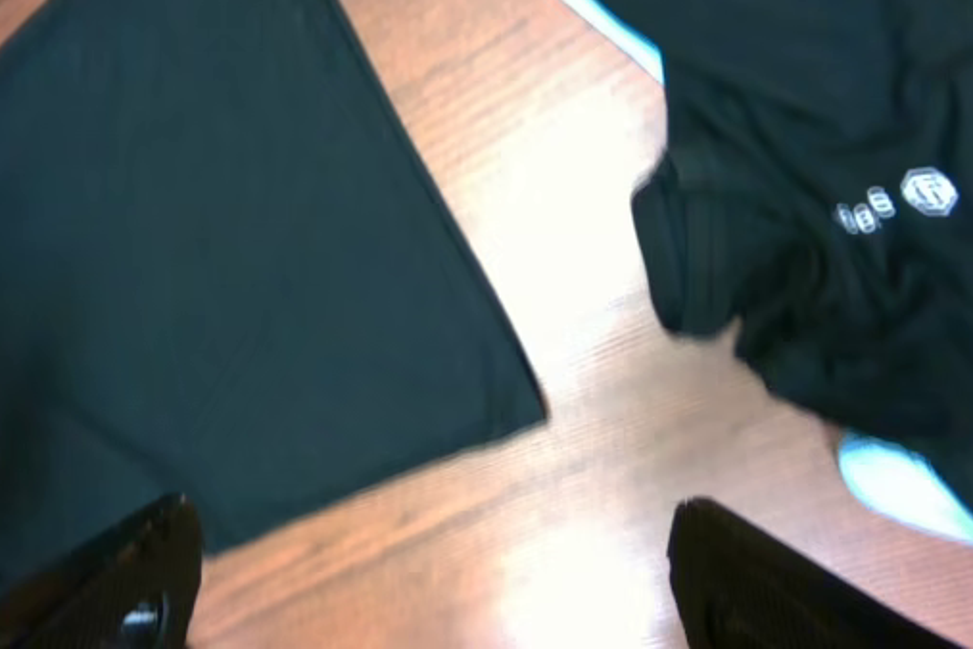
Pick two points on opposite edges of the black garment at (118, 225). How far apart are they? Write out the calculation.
Physical span ≈ 47.0 cm
Endpoints: (34, 18), (246, 541)
Span in the image = √((246 − 34)² + (541 − 18)²) = 564 px
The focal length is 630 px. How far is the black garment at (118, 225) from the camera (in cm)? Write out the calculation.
Distance = focal length × physical span / span in the image = 630 × 47.0 / 564 = 52.5 cm
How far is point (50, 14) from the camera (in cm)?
51.7
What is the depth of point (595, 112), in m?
0.392
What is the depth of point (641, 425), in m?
0.393
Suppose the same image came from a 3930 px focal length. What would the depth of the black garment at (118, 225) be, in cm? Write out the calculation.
Distance = focal length × physical span / span in the image = 3930 × 47.0 / 564 = 327.5 cm
